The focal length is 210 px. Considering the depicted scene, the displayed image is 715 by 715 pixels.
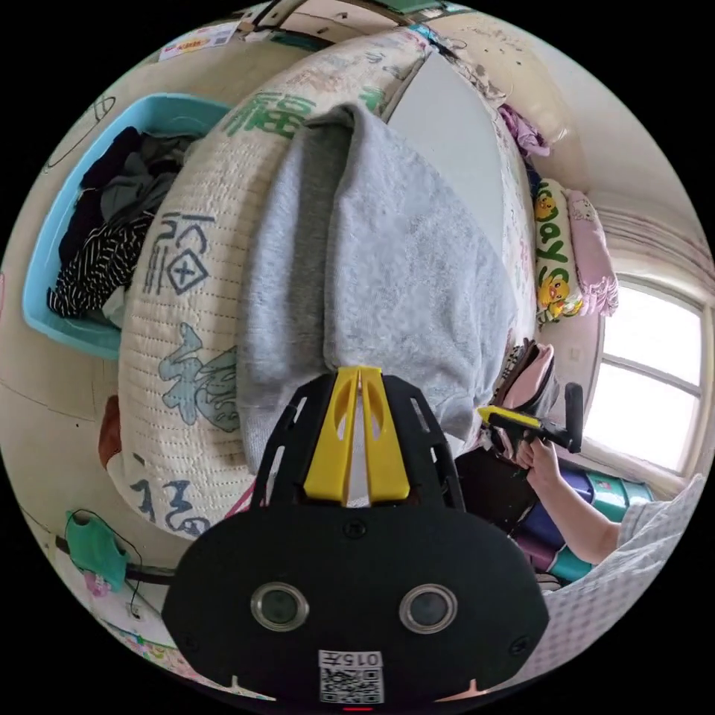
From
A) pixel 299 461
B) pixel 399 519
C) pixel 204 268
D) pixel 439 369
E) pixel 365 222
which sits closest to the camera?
pixel 399 519

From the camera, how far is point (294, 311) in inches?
6.54

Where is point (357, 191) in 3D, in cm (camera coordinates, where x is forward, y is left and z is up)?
(14.9, 0.2, 15.6)

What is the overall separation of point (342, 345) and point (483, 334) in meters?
0.319

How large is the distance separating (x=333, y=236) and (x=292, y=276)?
4.9 centimetres

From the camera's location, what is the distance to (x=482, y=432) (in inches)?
26.10

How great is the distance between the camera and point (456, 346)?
0.280 m

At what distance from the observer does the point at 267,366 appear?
0.156 m

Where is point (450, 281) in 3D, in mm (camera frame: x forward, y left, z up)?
(254, -122, 114)

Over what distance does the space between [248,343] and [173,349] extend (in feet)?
0.207

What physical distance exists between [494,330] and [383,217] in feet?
1.097

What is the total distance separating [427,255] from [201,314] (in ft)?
0.788

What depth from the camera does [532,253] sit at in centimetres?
84.3

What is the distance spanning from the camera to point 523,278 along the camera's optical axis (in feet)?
2.255

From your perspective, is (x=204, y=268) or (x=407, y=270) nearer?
(x=204, y=268)

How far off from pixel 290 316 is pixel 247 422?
0.309 ft

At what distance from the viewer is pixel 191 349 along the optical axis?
0.129 m

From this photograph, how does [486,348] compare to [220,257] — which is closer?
[220,257]

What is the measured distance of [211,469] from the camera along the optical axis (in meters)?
0.147

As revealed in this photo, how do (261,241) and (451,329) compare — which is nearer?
(261,241)

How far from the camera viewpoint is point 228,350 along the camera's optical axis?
146 millimetres

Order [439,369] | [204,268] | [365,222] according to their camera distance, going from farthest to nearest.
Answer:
1. [439,369]
2. [365,222]
3. [204,268]

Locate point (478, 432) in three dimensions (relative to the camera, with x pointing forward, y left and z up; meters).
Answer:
(0.629, -0.404, -0.228)
